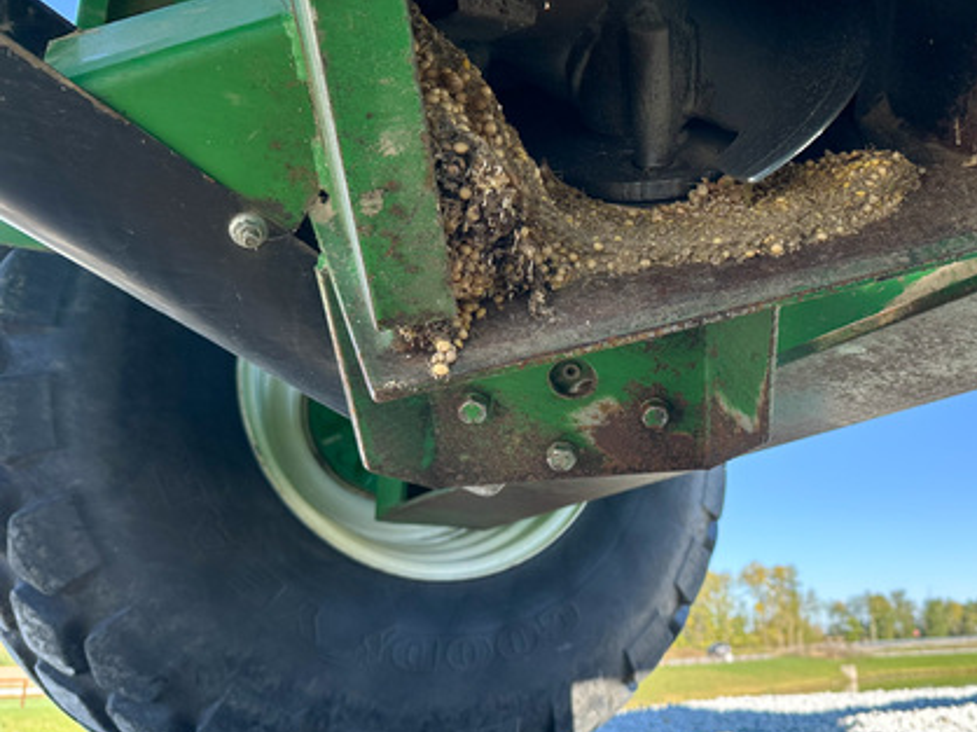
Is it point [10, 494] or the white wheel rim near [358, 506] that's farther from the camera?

white wheel rim near [358, 506]

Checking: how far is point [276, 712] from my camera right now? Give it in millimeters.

2830

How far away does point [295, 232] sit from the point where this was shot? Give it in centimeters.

215.8

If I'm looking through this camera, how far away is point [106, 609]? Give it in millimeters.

2679

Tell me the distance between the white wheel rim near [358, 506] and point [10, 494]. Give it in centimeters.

76.5

